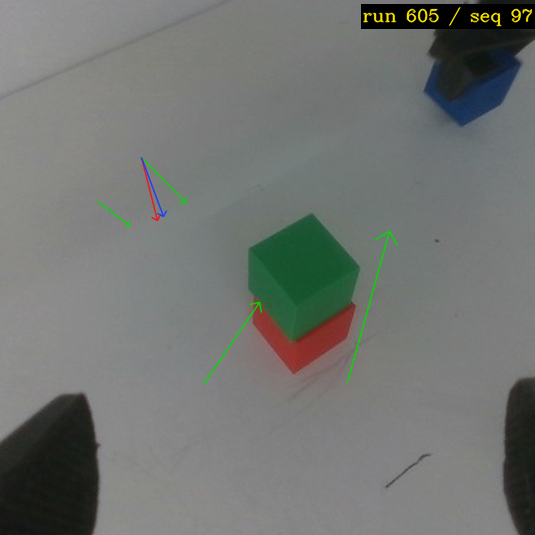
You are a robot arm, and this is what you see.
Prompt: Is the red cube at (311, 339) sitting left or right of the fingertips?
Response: Right.

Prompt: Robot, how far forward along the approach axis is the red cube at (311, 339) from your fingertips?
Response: About 11.8 in.

